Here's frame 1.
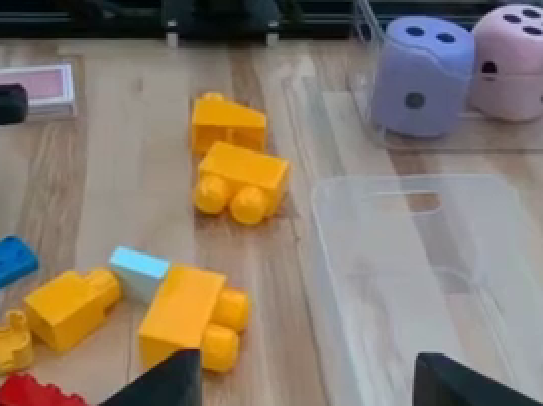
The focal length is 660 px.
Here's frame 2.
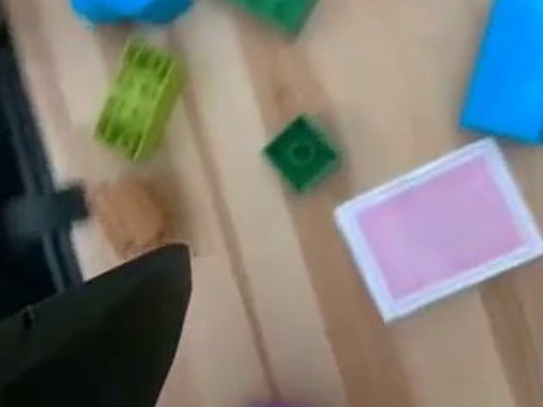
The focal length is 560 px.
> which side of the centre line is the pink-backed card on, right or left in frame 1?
left
